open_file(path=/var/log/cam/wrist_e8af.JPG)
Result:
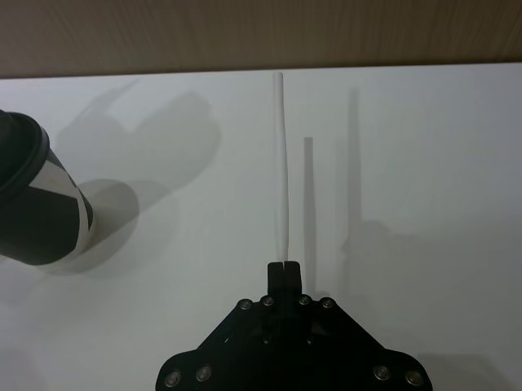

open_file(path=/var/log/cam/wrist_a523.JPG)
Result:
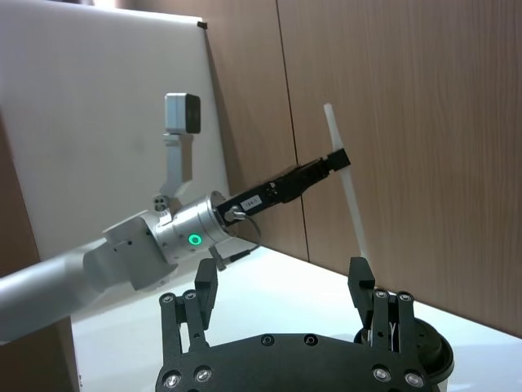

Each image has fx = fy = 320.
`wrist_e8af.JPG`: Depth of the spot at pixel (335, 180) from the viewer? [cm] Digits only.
27
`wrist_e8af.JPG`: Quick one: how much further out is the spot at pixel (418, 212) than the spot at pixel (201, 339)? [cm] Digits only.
4
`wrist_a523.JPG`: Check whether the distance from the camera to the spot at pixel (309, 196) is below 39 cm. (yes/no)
No.
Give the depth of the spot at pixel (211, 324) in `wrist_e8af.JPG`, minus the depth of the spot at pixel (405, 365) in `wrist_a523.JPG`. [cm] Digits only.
11
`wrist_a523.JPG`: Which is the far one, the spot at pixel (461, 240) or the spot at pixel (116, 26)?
spot at pixel (116, 26)
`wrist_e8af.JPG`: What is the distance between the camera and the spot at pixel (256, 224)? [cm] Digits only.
25
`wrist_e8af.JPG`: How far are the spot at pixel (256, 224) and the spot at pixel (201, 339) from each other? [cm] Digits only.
9
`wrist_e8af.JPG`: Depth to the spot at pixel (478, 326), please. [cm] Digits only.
20
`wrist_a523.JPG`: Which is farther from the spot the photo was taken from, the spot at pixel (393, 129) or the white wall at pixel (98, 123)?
white wall at pixel (98, 123)
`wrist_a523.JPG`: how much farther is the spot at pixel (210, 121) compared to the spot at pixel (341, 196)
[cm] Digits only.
34
